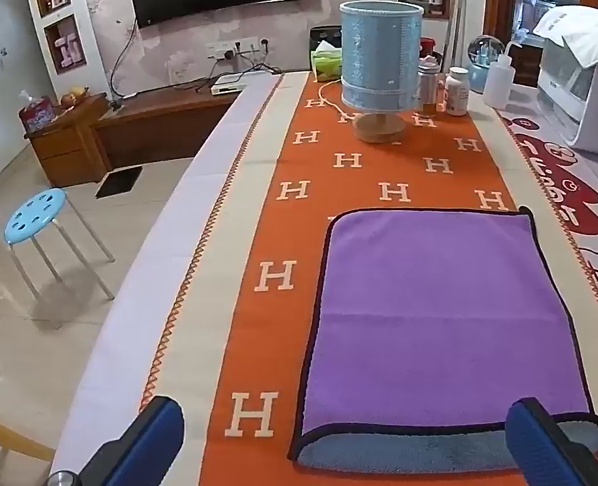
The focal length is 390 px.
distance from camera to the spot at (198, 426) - 0.3 m
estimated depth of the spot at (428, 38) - 1.7 m
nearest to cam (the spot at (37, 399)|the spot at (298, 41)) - the spot at (37, 399)
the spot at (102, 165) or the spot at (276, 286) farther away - the spot at (102, 165)
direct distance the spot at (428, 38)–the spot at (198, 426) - 2.0 m
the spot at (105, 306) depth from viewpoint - 1.5 m
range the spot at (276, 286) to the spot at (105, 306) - 1.3 m
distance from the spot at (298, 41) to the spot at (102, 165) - 1.4 m
